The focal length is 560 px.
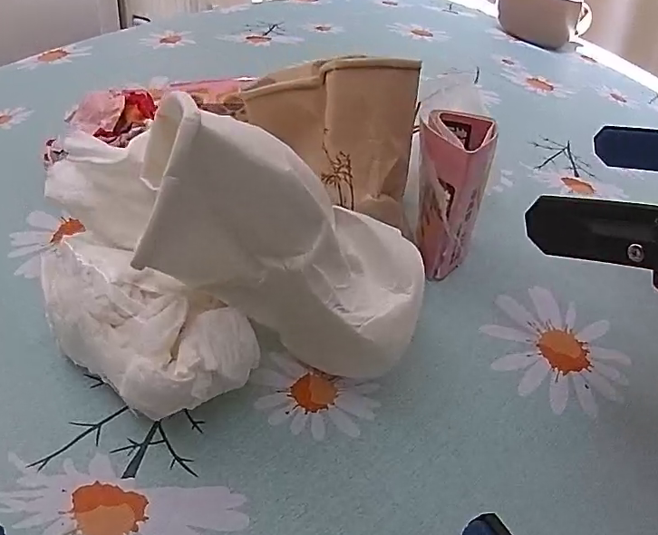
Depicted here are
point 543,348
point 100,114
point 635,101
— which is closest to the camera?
point 543,348

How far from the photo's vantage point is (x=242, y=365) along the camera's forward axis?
0.484 feet

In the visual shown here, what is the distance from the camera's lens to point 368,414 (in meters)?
0.170

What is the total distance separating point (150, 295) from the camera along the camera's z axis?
14.5 cm

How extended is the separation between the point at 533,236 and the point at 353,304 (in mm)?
66

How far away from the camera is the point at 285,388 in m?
0.174

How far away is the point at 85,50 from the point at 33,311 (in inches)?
12.90

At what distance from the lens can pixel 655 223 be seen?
13.5cm

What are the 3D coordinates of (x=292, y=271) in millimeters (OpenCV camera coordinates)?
(-9, 1, 140)

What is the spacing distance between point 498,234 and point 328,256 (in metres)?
0.141

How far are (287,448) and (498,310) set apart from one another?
0.346 ft

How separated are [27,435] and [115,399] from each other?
31mm

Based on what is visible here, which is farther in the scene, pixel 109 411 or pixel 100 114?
pixel 100 114

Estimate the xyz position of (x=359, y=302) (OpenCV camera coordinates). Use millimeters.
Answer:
(8, 9, 150)

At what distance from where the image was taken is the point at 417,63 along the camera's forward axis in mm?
187

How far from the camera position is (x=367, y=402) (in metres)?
0.174

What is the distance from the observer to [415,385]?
0.181 m

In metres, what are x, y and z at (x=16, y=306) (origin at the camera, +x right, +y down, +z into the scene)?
(-0.117, 0.012, 0.188)

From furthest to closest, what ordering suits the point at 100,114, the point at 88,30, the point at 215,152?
the point at 88,30 > the point at 100,114 > the point at 215,152

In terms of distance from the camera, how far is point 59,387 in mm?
162

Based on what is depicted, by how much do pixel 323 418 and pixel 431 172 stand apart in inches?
3.74

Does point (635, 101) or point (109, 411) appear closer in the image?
point (109, 411)

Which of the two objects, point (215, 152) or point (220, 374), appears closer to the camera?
point (215, 152)
